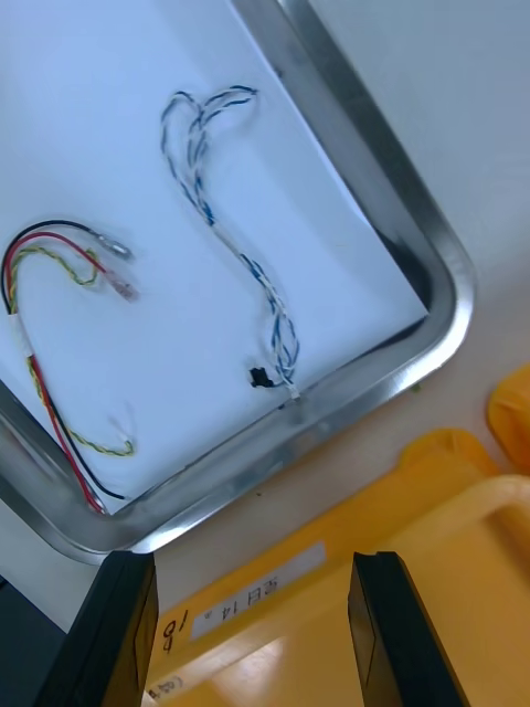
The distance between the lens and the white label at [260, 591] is 22.7 cm.
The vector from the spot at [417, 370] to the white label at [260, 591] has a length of 14.0 cm.
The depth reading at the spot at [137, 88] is 20.0 cm.
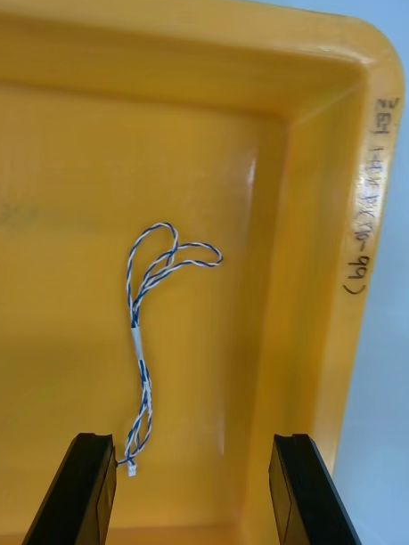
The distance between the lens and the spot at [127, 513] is 23.2 cm.
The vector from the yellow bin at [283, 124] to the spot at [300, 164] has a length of 2.9 cm.
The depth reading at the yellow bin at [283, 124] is 20.0 cm.
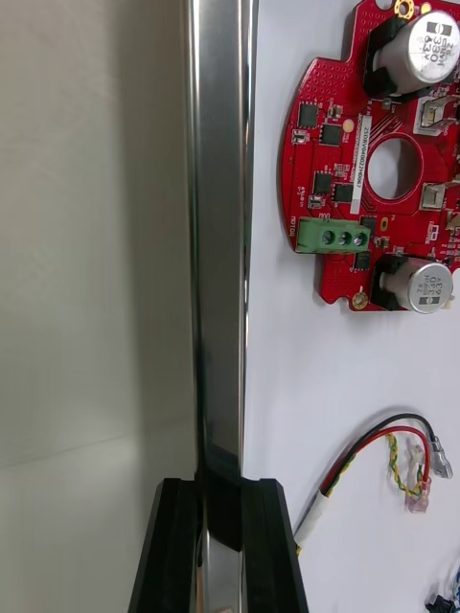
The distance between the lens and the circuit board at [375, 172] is 14.8 cm.
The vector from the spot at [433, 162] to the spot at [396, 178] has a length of 1.5 cm.
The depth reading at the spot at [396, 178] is 15.1 cm.
